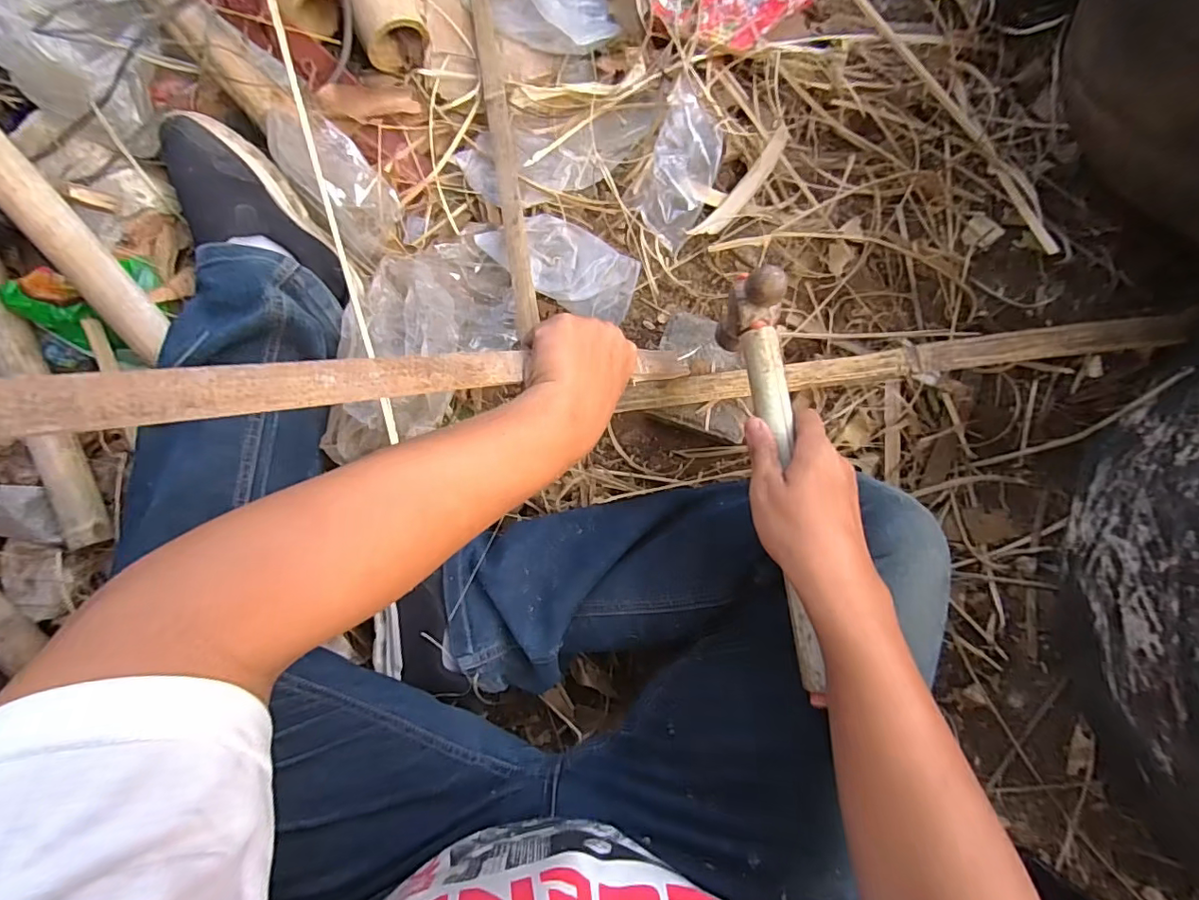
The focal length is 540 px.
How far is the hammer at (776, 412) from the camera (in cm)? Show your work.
Edges: (762, 264), (803, 687)
Actual span parallel to the image plane ≈ 30.4 cm
Span in pixels = √((803 − 762)² + (687 − 264)²) = 425 px
Distance = focal length × actual span ÷ span in pixels = 540 × 30.4 ÷ 425 = 38.6 cm
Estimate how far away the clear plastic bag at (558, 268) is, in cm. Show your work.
Edges: (476, 233), (623, 321)
Actual span parallel to the image plane ≈ 17.3 cm
Span in pixels = √((623 − 476)² + (321 − 233)²) = 171 px
Distance = focal length × actual span ÷ span in pixels = 540 × 17.3 ÷ 171 = 54.6 cm
